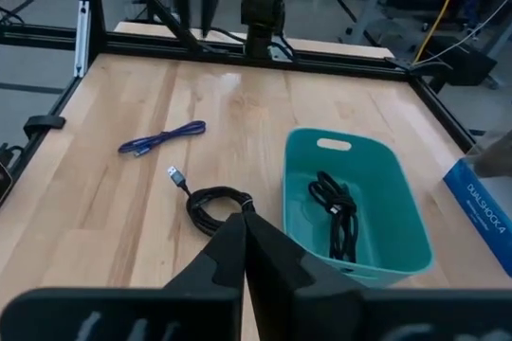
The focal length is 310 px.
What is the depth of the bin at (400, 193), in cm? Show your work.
Actual span ≈ 15.2 cm
Edges: (283, 207), (415, 207)
Apparent span = 415 - 283 = 132 px
Distance from the camera = focal length · actual span / apparent span = 310 · 15.2 / 132 = 35.7 cm
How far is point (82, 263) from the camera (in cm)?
34.0
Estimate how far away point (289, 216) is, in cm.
40.8
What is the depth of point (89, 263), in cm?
34.0
